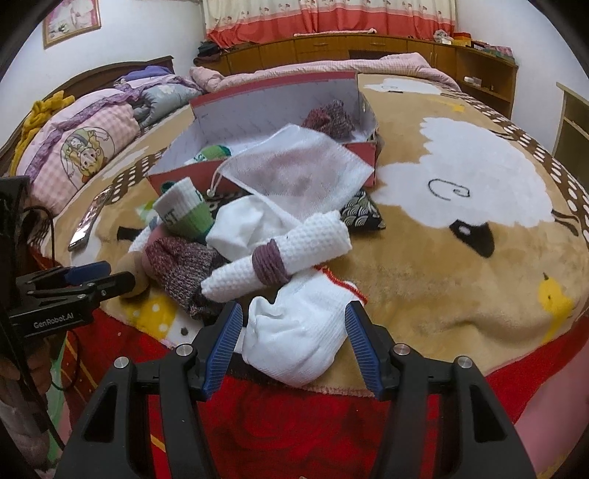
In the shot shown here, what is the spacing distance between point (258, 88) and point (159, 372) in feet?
1.172

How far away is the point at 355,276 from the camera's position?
0.514 feet

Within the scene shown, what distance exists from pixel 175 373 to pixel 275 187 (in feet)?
0.500

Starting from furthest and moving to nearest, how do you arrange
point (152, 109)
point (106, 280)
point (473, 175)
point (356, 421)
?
point (152, 109) > point (473, 175) > point (106, 280) > point (356, 421)

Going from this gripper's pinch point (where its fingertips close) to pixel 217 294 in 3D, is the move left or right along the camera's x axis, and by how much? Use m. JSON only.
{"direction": "left", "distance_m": 0.055}

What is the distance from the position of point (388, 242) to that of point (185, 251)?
0.158 meters

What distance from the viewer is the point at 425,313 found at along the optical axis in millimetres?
131

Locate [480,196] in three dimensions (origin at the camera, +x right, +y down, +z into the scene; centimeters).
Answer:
(19.9, -5.4, 17.8)

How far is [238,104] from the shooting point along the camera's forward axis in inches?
11.94

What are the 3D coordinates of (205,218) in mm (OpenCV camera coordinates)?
(-76, -24, 180)

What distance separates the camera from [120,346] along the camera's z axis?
15.8 centimetres

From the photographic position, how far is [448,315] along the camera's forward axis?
4.92 inches

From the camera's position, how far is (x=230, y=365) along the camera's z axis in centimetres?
14.0

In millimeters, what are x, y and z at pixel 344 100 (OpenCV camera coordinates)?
(73, -215, 277)

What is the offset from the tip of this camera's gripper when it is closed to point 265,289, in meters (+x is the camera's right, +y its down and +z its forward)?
(-0.021, -0.007, 0.025)

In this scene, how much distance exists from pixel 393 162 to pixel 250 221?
7.03 inches

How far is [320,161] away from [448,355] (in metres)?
0.173

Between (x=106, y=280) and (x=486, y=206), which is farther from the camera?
(x=486, y=206)

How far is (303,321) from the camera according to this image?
0.124 meters

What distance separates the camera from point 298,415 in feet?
0.372

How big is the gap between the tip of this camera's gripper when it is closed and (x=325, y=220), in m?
0.059

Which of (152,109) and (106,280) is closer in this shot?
(106,280)

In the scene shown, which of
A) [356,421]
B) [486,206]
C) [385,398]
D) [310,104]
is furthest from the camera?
[310,104]

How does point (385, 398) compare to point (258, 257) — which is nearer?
point (385, 398)

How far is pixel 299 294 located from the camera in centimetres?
14.0

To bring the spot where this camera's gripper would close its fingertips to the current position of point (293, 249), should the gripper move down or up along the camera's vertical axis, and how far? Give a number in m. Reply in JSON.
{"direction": "up", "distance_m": 0.035}

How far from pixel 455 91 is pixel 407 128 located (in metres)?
0.648
